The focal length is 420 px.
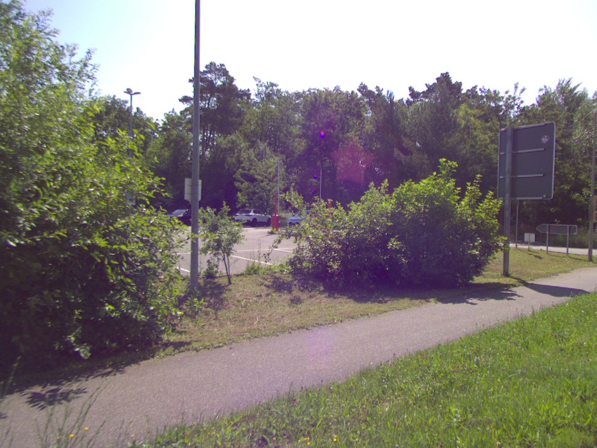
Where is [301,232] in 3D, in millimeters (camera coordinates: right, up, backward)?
(94, -206, -11604)

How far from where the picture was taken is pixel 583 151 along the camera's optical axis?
122 ft

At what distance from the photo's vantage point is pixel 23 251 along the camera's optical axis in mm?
4609

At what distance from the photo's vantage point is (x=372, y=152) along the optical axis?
3955cm

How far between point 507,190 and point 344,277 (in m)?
6.47

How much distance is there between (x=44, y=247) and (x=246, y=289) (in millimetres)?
4798

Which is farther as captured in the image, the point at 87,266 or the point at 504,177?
the point at 504,177

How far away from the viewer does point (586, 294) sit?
8464mm

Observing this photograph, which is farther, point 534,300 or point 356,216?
point 356,216

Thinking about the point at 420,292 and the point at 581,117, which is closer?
the point at 420,292

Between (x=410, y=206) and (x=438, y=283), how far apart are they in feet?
7.67

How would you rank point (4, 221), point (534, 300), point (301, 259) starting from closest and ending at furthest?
point (4, 221) → point (534, 300) → point (301, 259)

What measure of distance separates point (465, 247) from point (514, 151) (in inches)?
189

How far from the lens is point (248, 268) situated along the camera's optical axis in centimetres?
1074

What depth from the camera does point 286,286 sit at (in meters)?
9.49

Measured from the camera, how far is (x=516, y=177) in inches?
522

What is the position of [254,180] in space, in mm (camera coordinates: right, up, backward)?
(-4885, 4698, -48166)

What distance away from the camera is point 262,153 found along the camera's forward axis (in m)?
50.7

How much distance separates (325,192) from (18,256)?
36532 millimetres

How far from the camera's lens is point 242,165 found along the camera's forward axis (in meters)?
46.8

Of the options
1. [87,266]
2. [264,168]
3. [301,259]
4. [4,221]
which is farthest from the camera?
[264,168]

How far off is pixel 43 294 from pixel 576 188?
4073 cm

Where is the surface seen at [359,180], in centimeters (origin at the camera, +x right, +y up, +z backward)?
(575, 388, -3942)
